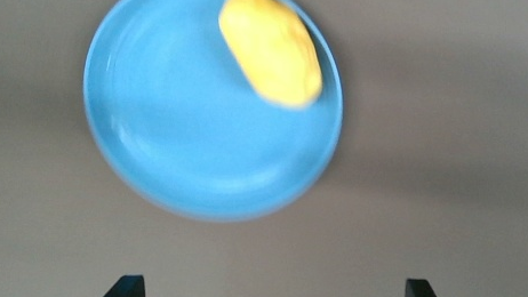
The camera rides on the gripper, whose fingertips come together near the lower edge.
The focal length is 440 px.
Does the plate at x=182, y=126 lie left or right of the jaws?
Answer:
left
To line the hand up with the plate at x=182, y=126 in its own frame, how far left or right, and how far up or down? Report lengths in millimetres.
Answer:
left by 92 mm; up by 37 mm
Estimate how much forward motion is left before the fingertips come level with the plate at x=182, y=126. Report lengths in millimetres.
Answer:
210 mm
